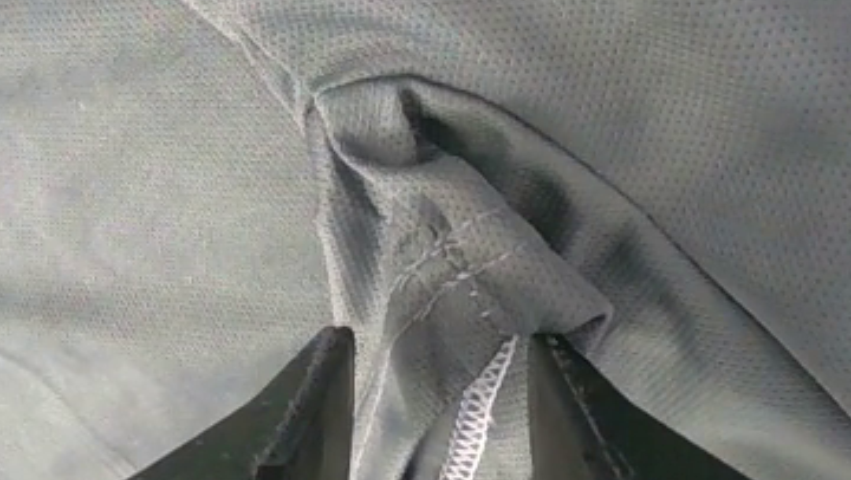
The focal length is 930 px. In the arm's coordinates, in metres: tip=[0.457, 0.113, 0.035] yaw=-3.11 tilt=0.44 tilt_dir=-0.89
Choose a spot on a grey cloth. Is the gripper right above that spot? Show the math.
Grey cloth: at (689, 10)
Going straight down, the gripper lands at: (453, 316)
Error right in the image ≈ 0.033 m
Error up in the image ≈ 0.051 m
Image right, in the arm's axes = (cos(yaw), sin(yaw)) = (cos(-3.11), sin(-3.11)) = (-1.000, -0.032)
Image up, in the arm's axes = (-sin(yaw), cos(yaw)) = (0.032, -1.000)
Move = error right * image right + error up * image up = 0.033 * (-1.000, -0.032) + 0.051 * (0.032, -1.000) = (-0.031, -0.052) m
Target = tip + move = (0.457, 0.113) + (-0.031, -0.052) = (0.426, 0.061) m
Length of the move = sqrt((-0.031)^2 + (-0.052)^2) = 0.061 m
Lined up (within 0.02 m)? 0.061 >= 0.02, so no
